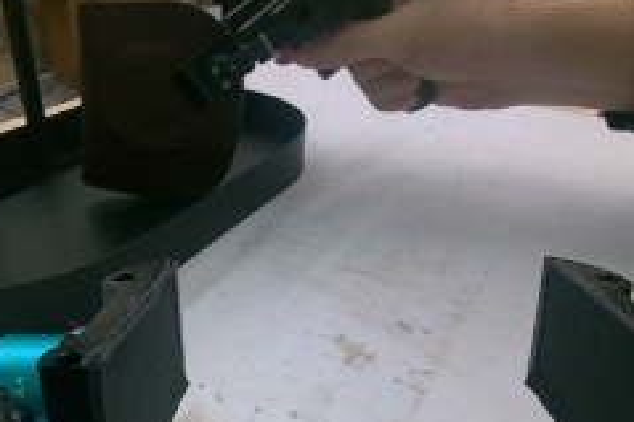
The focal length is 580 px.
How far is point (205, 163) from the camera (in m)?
0.331
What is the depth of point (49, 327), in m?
0.245
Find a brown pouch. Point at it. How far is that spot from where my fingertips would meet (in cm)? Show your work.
Where the fingertips would meet: at (357, 329), depth: about 11.4 cm
Brown pouch: at (157, 141), depth: about 31.9 cm
Ahead = object depth - fingertip depth = 31.9 - 11.4 = 20.5 cm
Right of the fingertips: about -9.3 cm
Down from the fingertips: about -9.0 cm
Straight-line distance = sqrt(ahead^2 + right^2 + down^2) = sqrt(20.5^2 + (-9.3)^2 + (-9.0)^2) = 24.2 cm
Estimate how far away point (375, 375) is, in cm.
23.7
